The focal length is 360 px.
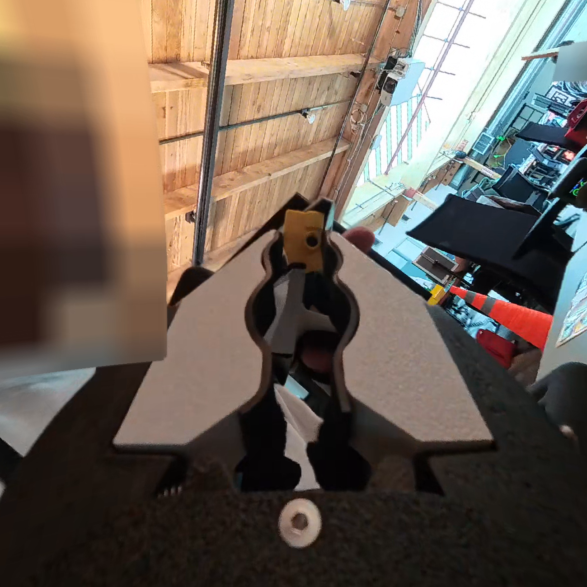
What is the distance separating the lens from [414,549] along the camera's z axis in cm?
4.8

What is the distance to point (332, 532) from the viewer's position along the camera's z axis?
0.166 ft

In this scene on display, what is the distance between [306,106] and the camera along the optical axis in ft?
14.974

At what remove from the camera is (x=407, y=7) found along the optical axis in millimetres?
4341

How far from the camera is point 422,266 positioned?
10.732ft

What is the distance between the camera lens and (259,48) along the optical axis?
340.1 cm

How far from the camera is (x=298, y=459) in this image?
0.301 m

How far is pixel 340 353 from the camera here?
8.2 cm

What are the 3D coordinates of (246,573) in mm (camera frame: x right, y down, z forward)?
(-6, 34, 47)

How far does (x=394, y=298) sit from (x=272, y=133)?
15.632 ft

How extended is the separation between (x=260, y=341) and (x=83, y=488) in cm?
4.1

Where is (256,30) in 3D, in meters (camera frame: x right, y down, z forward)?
(-0.331, -2.435, 3.231)

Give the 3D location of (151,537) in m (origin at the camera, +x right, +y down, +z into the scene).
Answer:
(-0.019, 0.032, 0.051)

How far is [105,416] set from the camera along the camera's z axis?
0.071m
